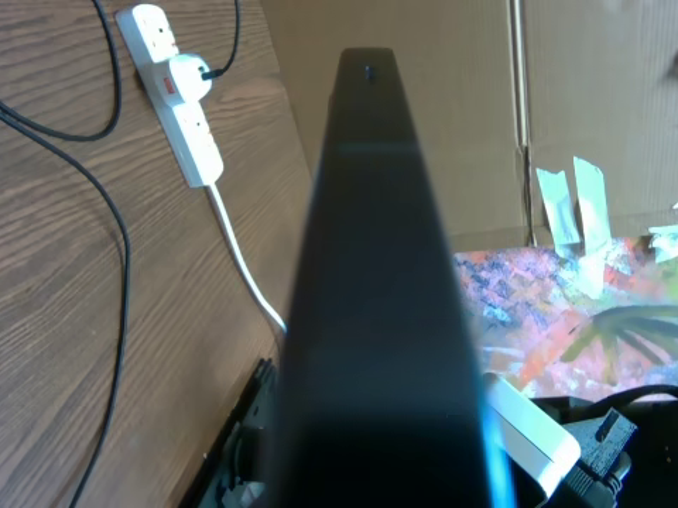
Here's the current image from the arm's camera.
Q1. Tell me the distance from the viewpoint to the strip at (180, 98). Use cm. Tell me briefly.
A1. Relative to the camera, the strip at (180, 98) sits at a depth of 51.9 cm.

Q2. How much distance separates the camera from the spot at pixel (643, 54) (cm)? Tell me briefly.
A2. The spot at pixel (643, 54) appears at a camera distance of 73.8 cm.

Q3. how far the spot at pixel (127, 487) from the spot at pixel (528, 428)
Use cm. Tell me briefly.
A3. Between the spot at pixel (127, 487) and the spot at pixel (528, 428), the distance is 43.1 cm.

Q4. What is the Euclidean distance between the spot at pixel (675, 64) and the strip at (180, 98) (cm)? Tell me briefly.
A4. The spot at pixel (675, 64) and the strip at (180, 98) sit about 79.0 cm from each other.

Q5. Please report the distance between the lens and the spot at pixel (89, 409). Use cm. Tell me briefly.
A5. The z-distance from the camera to the spot at pixel (89, 409) is 42.6 cm.

